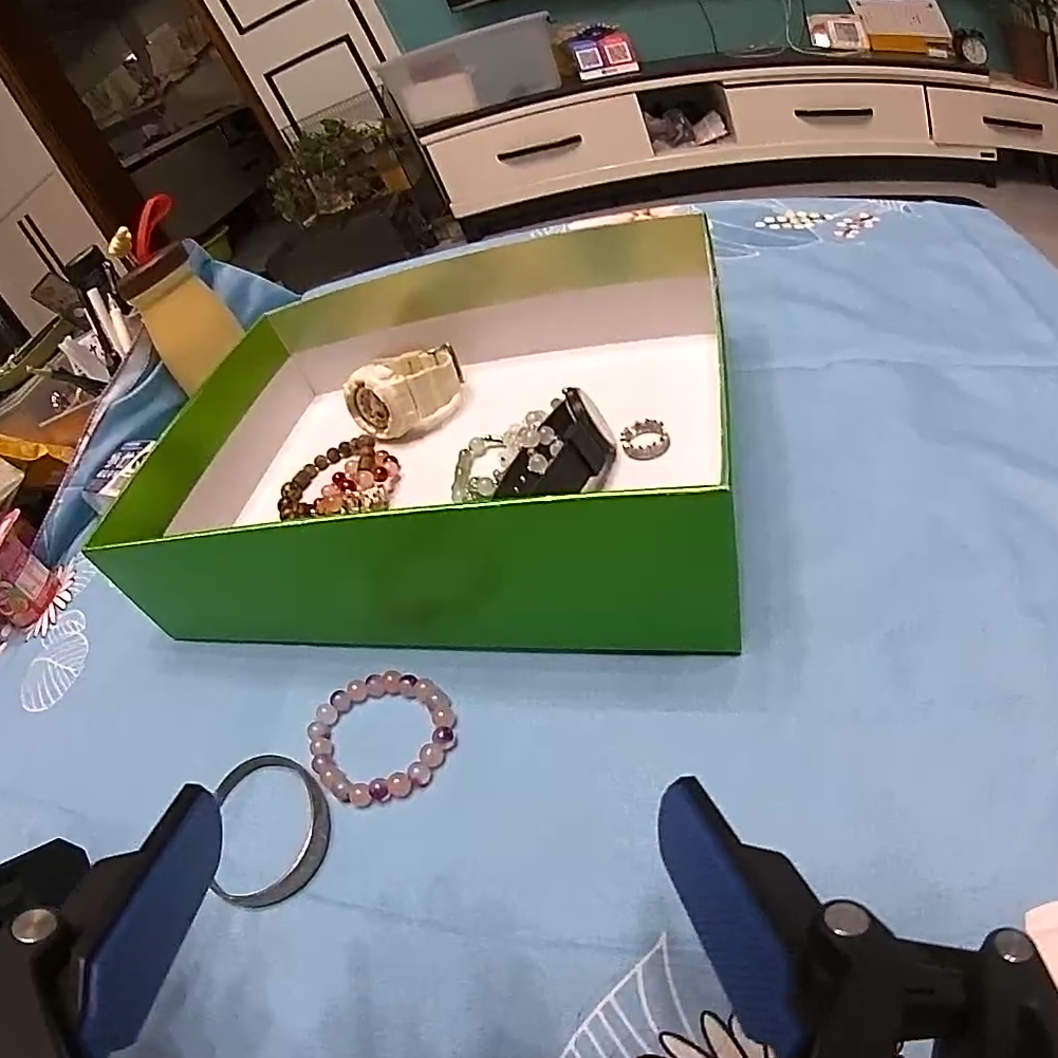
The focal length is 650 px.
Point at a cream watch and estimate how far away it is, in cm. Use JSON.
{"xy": [404, 393], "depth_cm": 32.5}
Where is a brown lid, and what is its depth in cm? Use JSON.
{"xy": [169, 259], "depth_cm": 40.8}
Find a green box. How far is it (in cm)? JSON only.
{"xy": [610, 307], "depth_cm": 31.4}
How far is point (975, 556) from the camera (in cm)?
17.9
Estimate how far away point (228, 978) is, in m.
0.197
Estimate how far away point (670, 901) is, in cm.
16.4
